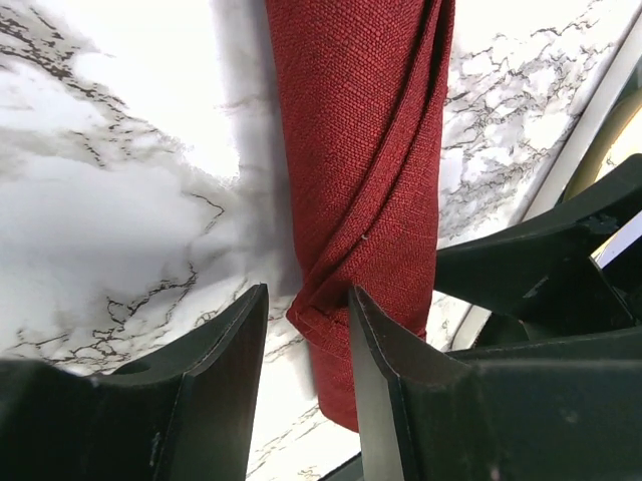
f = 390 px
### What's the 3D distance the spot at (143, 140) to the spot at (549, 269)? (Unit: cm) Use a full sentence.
distance from the spot at (143, 140) to the spot at (549, 269) is roughly 19 centimeters

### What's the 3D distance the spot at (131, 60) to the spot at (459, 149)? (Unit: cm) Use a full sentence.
distance from the spot at (131, 60) to the spot at (459, 149) is roughly 17 centimeters

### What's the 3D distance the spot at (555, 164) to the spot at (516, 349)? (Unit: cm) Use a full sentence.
distance from the spot at (555, 164) to the spot at (516, 349) is roughly 23 centimeters

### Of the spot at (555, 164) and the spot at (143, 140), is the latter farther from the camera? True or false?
False

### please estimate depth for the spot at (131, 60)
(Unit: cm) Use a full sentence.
The camera is separated from the spot at (131, 60) by 10 centimeters.

